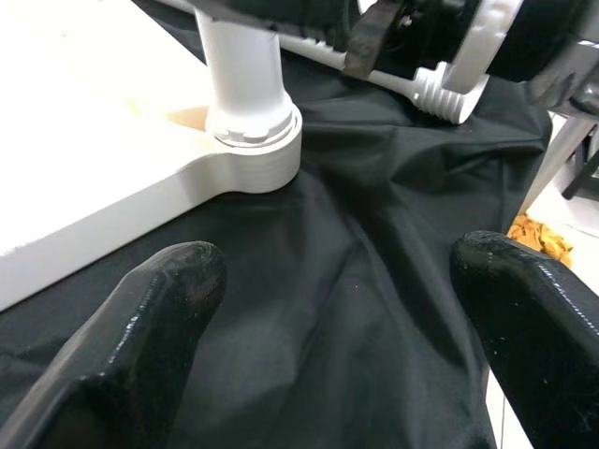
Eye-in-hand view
the spot at pixel [303, 363] vs the spot at pixel [326, 217] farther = The spot at pixel [326, 217]
the spot at pixel [293, 186] depth estimate = 235 millimetres
the spot at pixel [394, 133] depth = 261 millimetres
depth at the spot at pixel [544, 299] = 66 millimetres
the spot at pixel [94, 272] depth estimate = 200 millimetres
depth to the spot at pixel [440, 169] = 240 millimetres
